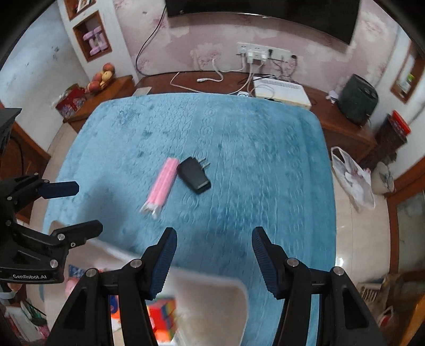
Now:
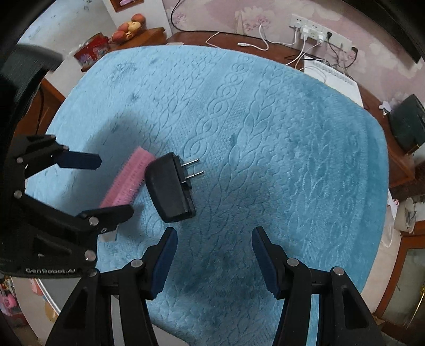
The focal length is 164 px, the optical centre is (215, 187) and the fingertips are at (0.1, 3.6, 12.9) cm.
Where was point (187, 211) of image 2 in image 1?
[207, 182]
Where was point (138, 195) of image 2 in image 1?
[173, 185]
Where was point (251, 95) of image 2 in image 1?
[223, 120]
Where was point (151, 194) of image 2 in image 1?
[183, 179]
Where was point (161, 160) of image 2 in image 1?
[186, 161]
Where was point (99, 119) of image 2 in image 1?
[123, 150]
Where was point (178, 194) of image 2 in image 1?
[200, 174]
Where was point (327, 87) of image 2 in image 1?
[268, 101]
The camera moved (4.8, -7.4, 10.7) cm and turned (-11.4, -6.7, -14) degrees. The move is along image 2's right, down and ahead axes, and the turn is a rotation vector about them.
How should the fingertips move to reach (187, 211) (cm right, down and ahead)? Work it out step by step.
In image 1: (207, 182)
Lens distortion: small
With the camera's turn undone = (207, 182) rotated by (11.4, 6.7, 14) degrees = (232, 149)
Shift in y = 149 - 211 = -62 px
Pixels from centre = 149 - 187 = -38 px
Depth = (focal length · move down - pixels from centre · move ahead) / shift = (164 · (-7.4) - (-38) · 10.7) / (-62) = (-1213.6 - (-406.6)) / (-62) = -807 / (-62) = 13.0 cm
Right of the camera = (x - centre x) · depth / focal length = (187 - 215) · 13.0 / 164 = -2.2 cm
Down from the camera = (y - centre y) · depth / focal length = (211 - 187) · 13.0 / 164 = 1.9 cm
Offset = (right, down, depth) - fingertips = (-2.2, 1.9, 13.0) - (0.1, 3.6, 12.9) = (-2.3, -1.7, 0.1) cm
Between the fingers? maybe
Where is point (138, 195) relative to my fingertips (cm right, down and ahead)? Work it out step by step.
In image 1: (173, 185)
Lens distortion: too large to triangulate
Estimated depth ≈ 15.5 cm
Right of the camera ≈ -7.9 cm
Down from the camera ≈ 0.8 cm
Offset = (right, down, depth) - fingertips = (-7.9, 0.8, 15.5) - (0.1, 3.6, 12.9) = (-8.0, -2.8, 2.6) cm
Between the fingers? no
